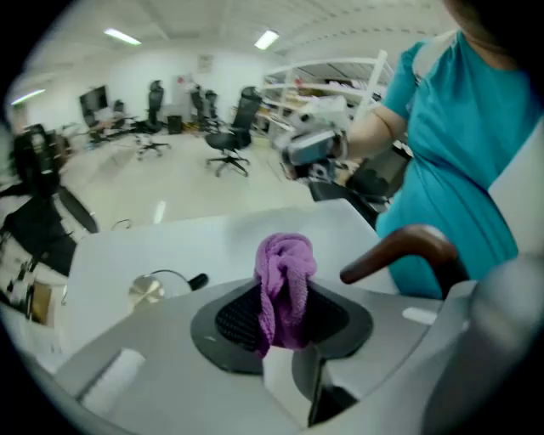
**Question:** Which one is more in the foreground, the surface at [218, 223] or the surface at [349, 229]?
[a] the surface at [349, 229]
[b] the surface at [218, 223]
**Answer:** b

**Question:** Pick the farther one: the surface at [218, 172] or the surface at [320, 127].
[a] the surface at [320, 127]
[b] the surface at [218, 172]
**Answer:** b

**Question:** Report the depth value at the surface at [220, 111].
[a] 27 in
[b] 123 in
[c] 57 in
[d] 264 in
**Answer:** b

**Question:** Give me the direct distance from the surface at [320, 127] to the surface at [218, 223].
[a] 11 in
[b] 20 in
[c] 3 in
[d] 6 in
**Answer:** a

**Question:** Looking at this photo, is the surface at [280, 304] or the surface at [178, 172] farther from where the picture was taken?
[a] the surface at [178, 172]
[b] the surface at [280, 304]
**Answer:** a

